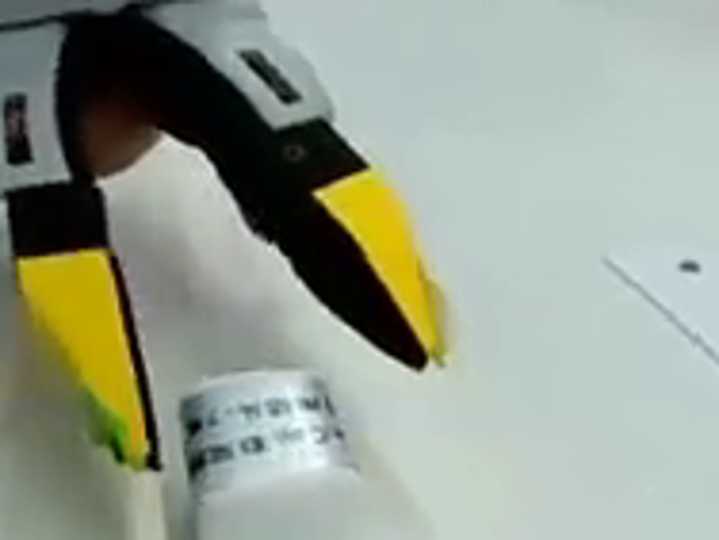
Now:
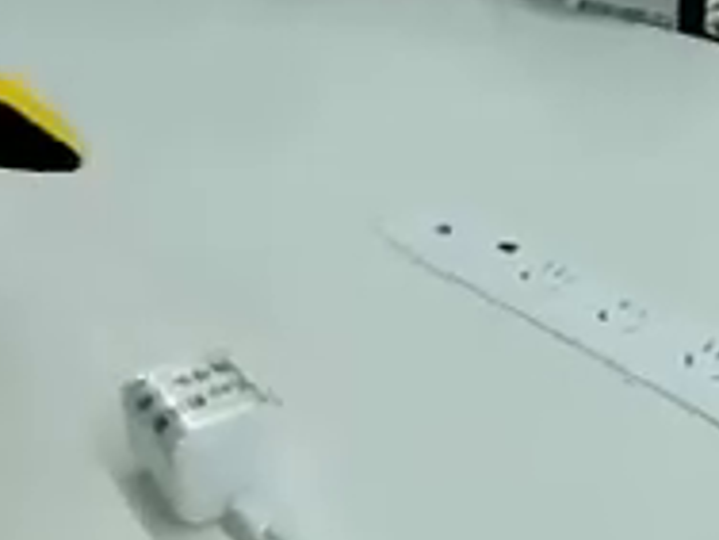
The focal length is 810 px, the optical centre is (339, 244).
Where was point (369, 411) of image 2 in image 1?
[516, 495]
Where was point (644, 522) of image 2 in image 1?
out of view
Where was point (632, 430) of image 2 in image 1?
out of view
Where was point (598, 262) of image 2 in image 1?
out of view
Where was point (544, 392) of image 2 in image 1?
out of view
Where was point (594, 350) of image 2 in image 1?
out of view
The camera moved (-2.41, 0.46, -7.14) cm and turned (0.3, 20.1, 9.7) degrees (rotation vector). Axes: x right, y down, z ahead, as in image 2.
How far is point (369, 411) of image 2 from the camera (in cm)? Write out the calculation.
In image 1: (516, 495)
Lens distortion: too large to triangulate
Depth ~ 26.5 cm
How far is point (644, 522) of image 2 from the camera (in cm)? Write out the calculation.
In image 1: out of view, so can't triangulate
Depth ~ 21.5 cm
